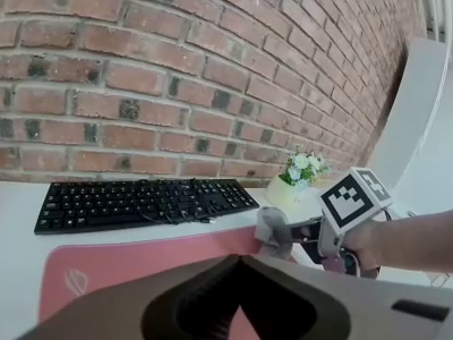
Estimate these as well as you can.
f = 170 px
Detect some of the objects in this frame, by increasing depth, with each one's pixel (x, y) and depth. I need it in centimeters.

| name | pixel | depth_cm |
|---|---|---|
| black keyboard | [169, 192] | 34.2 |
| potted white flower | [302, 169] | 41.2 |

